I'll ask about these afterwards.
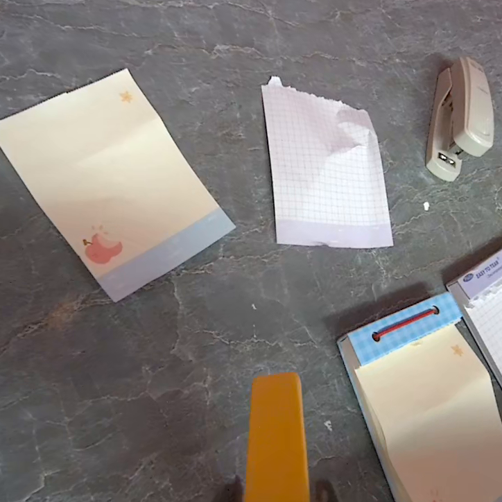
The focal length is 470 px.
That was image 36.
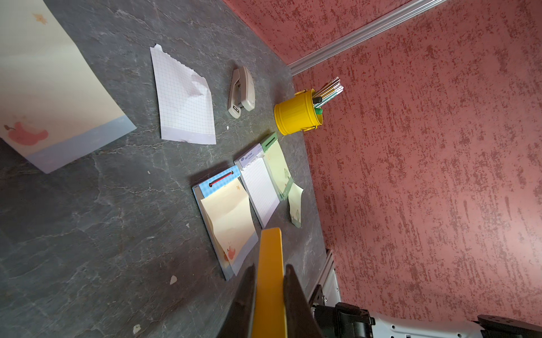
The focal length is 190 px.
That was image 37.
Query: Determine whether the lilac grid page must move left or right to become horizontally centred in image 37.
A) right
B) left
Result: A
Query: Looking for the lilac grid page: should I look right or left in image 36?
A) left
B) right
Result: B
